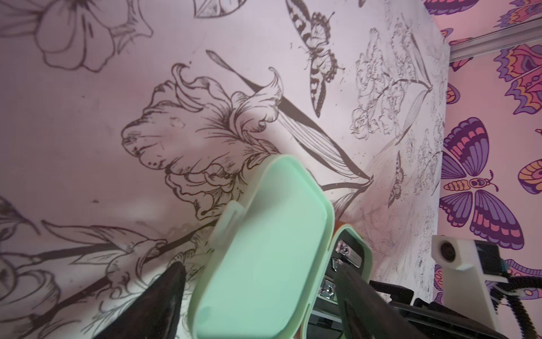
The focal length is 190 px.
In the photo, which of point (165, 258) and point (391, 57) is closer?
point (165, 258)

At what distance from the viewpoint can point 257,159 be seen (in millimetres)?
139

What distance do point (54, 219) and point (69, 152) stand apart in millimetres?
26

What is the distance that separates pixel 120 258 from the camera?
92 mm

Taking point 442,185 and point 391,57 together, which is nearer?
point 391,57

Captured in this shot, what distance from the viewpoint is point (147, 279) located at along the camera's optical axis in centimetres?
10.0

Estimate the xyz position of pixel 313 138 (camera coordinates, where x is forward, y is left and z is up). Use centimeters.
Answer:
(17.8, -4.9, 2.5)

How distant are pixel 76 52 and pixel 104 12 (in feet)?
0.068

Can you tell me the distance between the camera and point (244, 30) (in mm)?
126

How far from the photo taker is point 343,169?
0.700 feet

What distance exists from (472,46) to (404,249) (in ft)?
1.805

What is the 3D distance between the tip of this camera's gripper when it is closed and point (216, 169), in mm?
62

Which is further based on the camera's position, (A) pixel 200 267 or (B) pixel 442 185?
(B) pixel 442 185

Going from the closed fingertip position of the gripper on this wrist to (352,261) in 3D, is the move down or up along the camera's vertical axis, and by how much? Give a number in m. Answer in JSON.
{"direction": "down", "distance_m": 0.045}

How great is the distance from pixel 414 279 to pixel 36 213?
24.22 inches

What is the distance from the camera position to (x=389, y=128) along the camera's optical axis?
0.289 m

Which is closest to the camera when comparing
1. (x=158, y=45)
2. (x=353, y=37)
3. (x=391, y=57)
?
(x=158, y=45)

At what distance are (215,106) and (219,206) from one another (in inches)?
2.32

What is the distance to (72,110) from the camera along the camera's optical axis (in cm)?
7.9

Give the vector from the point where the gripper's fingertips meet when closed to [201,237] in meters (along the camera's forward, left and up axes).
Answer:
(0.022, 0.037, 0.010)

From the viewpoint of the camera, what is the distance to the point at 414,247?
0.424 meters

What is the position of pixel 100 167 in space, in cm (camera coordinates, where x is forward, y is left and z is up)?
(8.5, 7.2, 0.0)

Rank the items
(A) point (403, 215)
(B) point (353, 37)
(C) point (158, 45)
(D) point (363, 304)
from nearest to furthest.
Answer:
1. (D) point (363, 304)
2. (C) point (158, 45)
3. (B) point (353, 37)
4. (A) point (403, 215)

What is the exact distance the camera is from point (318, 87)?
6.96 inches

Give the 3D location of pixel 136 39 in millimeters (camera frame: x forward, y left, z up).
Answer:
(90, 59, 57)

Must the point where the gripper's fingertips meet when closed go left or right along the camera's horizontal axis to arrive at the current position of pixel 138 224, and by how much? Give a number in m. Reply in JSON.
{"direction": "left", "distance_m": 0.062}

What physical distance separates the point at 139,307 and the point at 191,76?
102 millimetres
